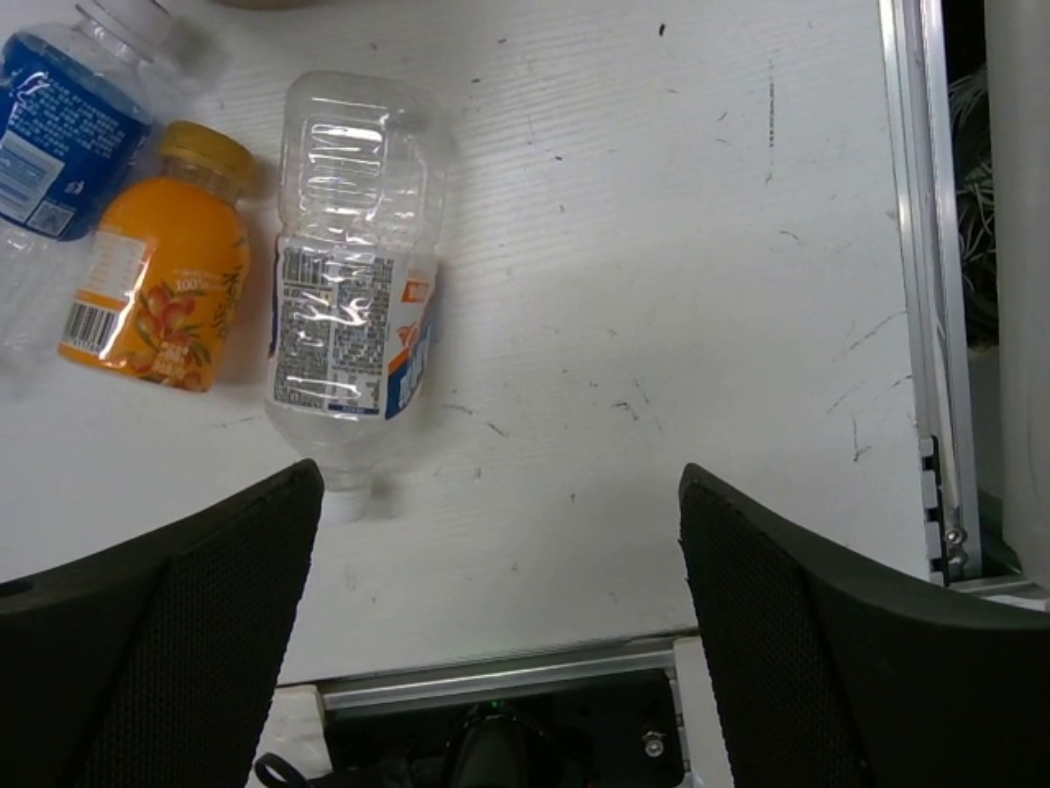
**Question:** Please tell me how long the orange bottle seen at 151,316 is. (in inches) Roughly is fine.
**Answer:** 5 inches.

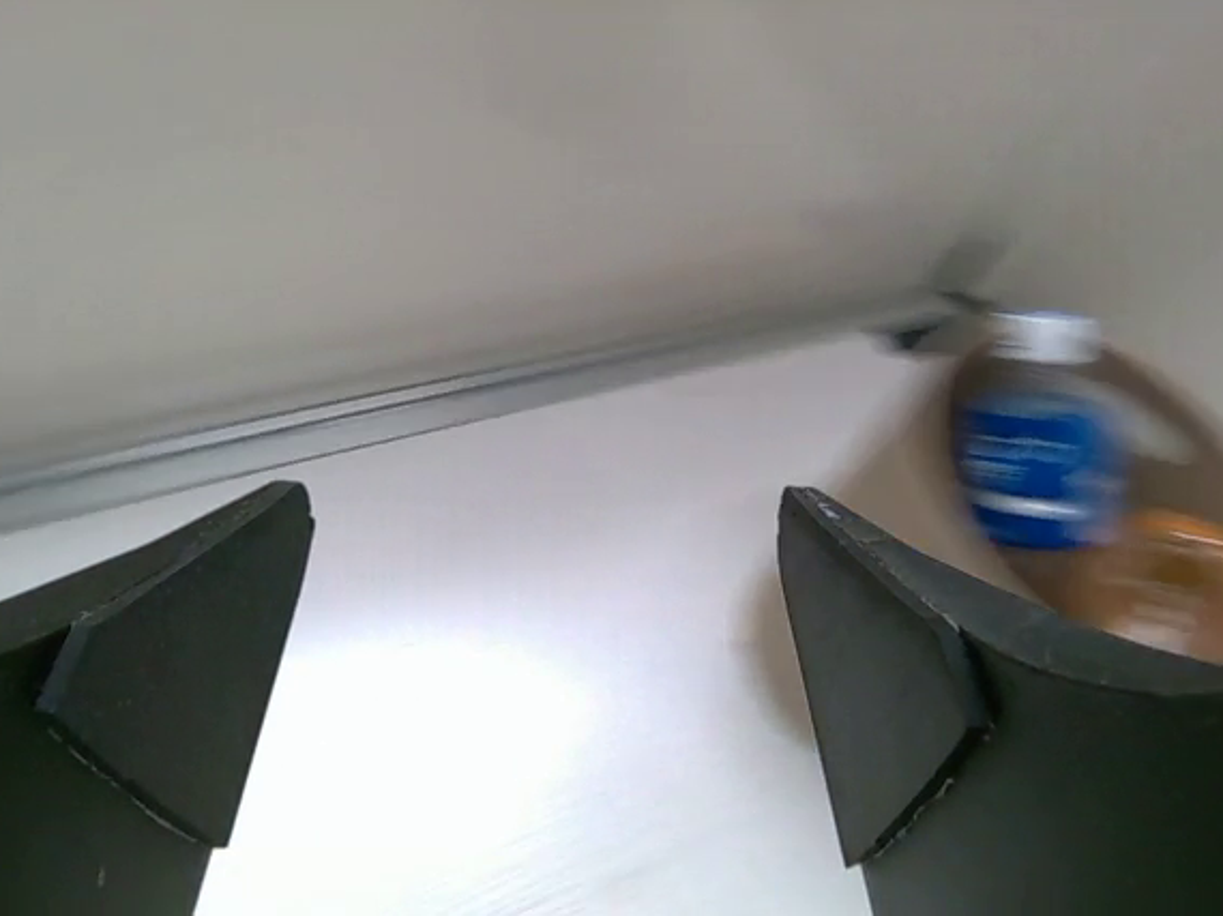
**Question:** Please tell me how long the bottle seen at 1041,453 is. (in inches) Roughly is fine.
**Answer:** 4 inches.

